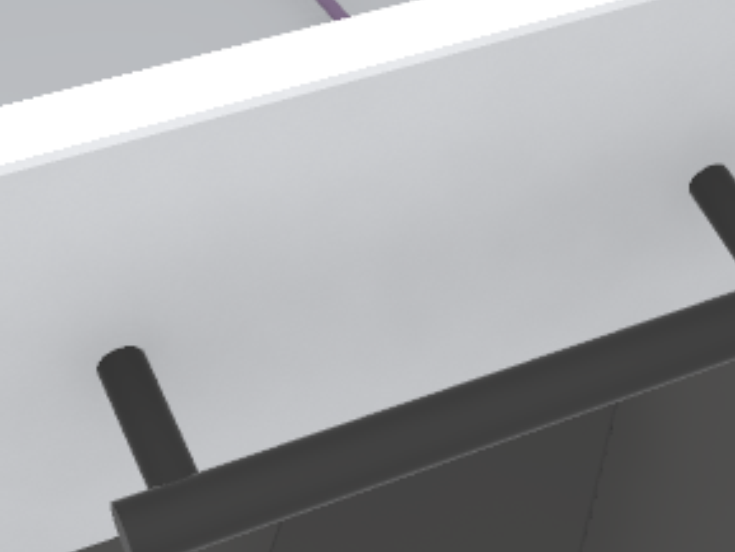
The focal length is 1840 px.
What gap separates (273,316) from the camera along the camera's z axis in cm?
30.1

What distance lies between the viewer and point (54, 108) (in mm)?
260

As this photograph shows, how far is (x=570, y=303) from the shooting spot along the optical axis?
1.096 ft

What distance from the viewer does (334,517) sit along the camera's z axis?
43.3 cm

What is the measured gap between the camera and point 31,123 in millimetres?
259

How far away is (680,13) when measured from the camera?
0.932 ft
